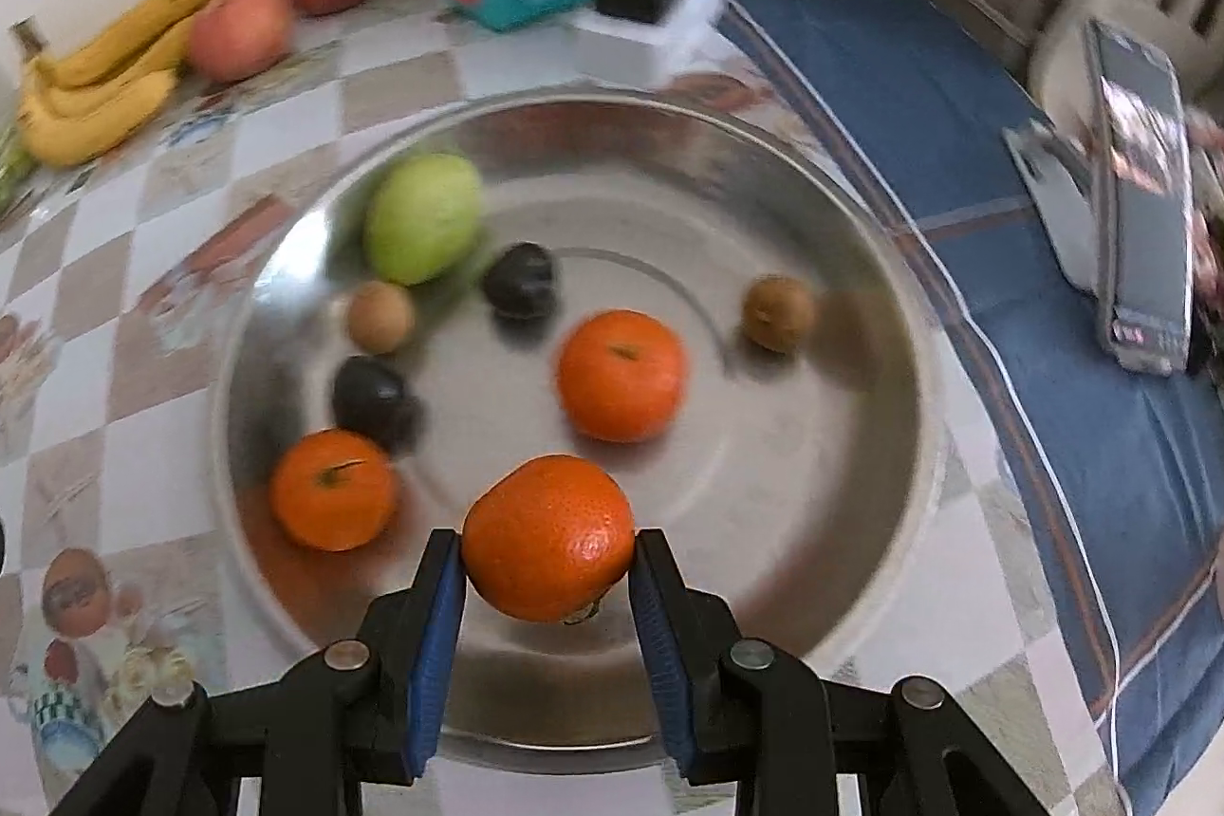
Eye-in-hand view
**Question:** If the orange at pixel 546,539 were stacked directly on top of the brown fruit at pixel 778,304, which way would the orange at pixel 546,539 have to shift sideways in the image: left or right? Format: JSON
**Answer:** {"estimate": "right"}

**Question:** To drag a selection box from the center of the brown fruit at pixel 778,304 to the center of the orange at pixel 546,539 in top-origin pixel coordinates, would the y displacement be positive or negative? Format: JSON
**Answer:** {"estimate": "positive"}

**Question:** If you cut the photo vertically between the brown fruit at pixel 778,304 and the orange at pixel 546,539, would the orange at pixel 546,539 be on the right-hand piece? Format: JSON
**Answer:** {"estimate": "no"}

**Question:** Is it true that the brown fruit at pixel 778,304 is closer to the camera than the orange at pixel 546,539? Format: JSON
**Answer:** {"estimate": "no"}

